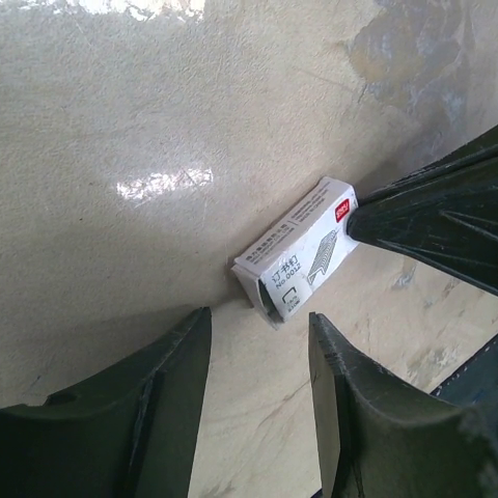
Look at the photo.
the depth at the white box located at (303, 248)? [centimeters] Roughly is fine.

Roughly 16 centimeters.

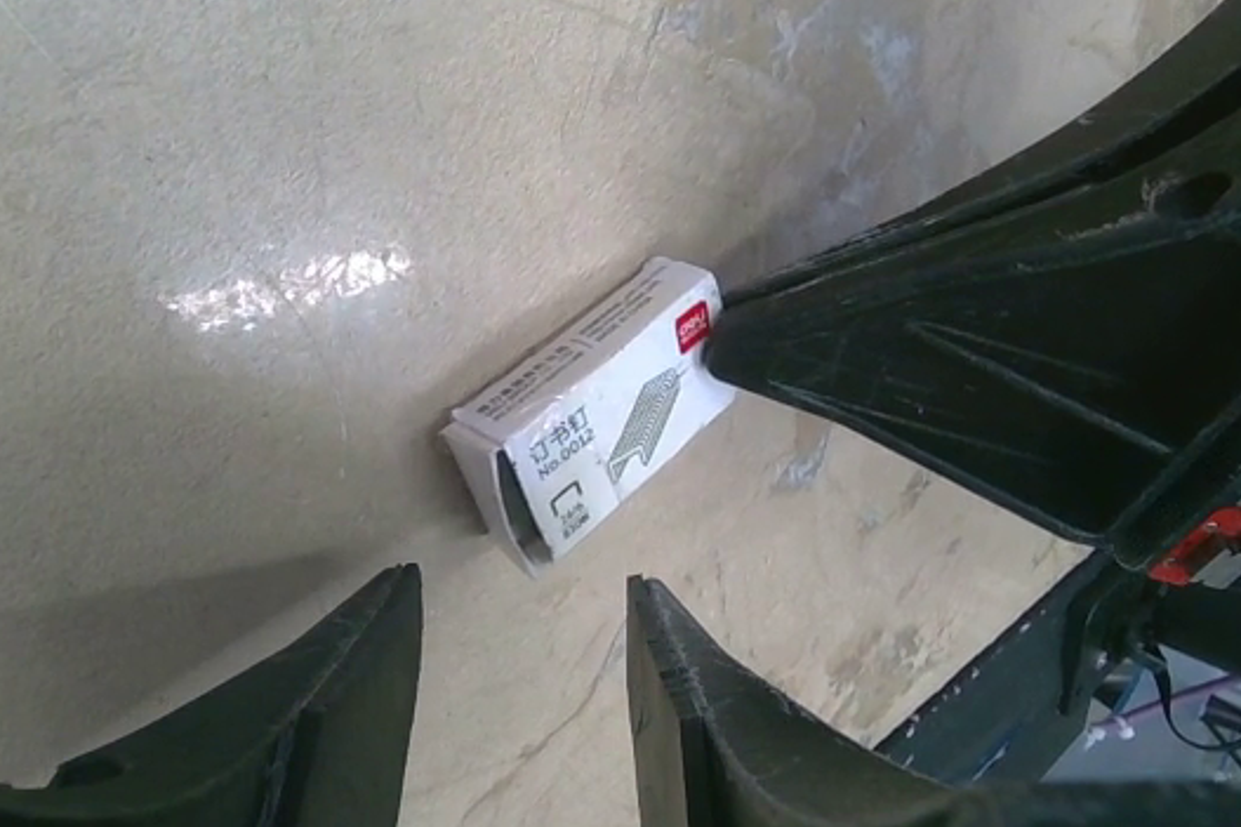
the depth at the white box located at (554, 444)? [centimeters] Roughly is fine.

Roughly 16 centimeters.

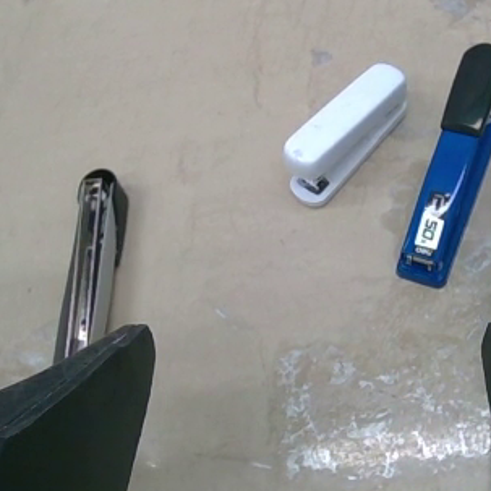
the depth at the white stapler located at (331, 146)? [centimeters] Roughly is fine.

Roughly 40 centimeters.

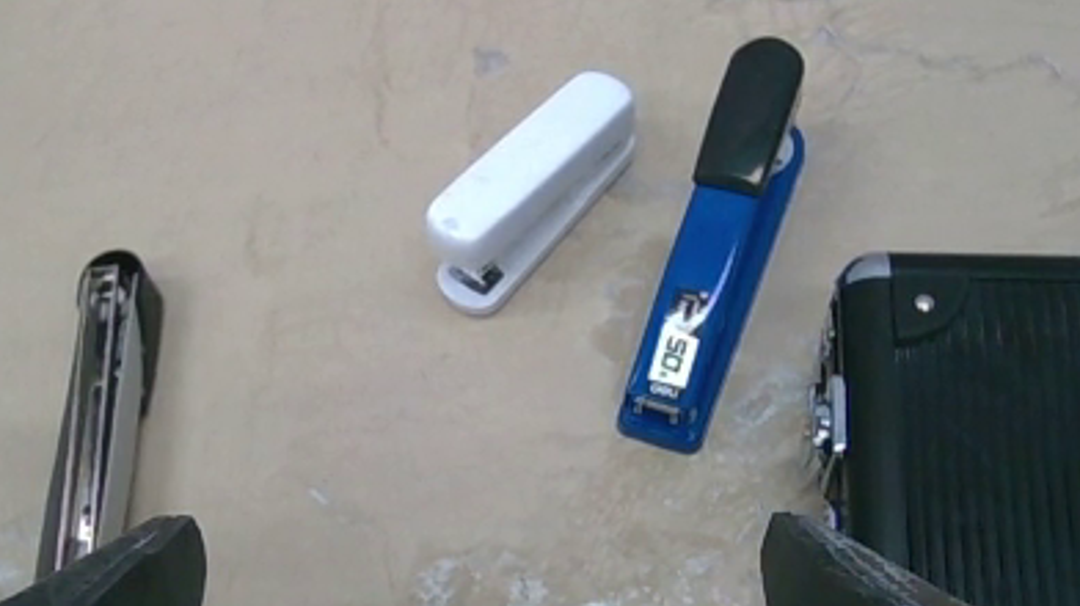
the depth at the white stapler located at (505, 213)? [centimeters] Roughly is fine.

Roughly 39 centimeters.

